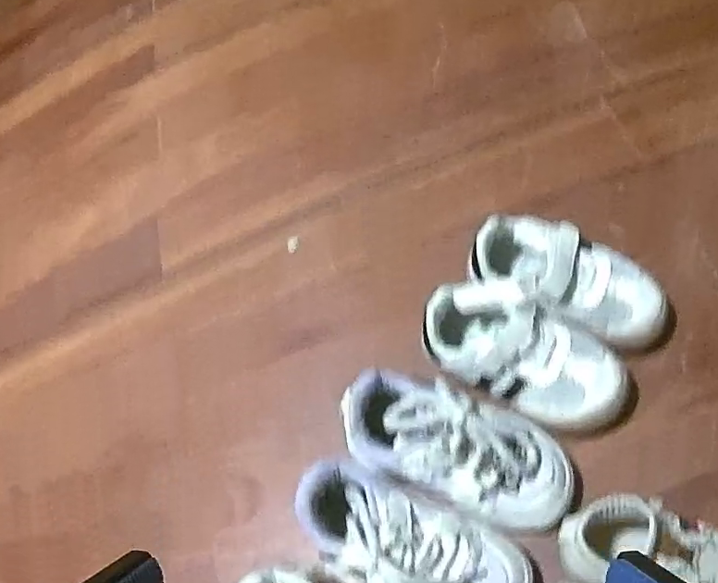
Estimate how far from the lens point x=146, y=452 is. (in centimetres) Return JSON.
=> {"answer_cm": 58.6}
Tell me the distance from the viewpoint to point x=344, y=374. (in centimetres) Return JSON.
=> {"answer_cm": 56.2}
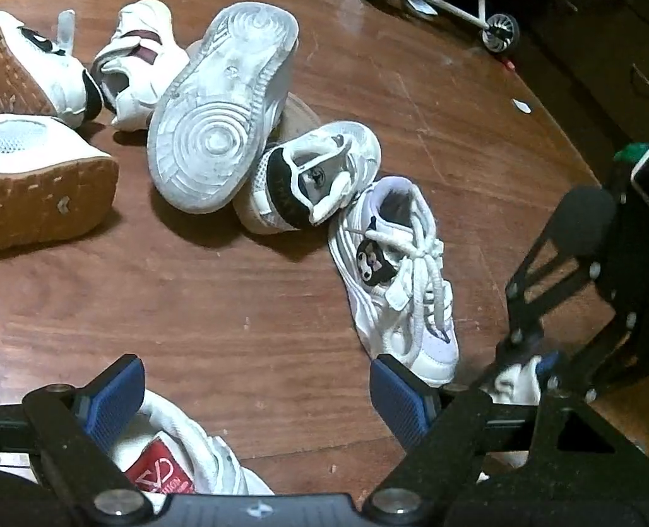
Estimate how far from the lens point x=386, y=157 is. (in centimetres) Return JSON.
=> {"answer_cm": 53.9}
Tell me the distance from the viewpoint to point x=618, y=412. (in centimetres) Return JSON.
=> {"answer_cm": 49.8}
